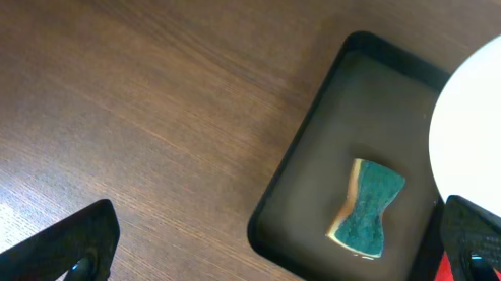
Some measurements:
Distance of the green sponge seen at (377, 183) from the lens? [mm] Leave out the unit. 347
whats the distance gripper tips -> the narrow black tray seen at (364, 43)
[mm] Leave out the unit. 344
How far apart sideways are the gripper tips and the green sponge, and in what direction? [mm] right by 100
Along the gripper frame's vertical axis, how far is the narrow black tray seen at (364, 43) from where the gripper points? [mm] down by 45
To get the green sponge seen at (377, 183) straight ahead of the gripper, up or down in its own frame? down
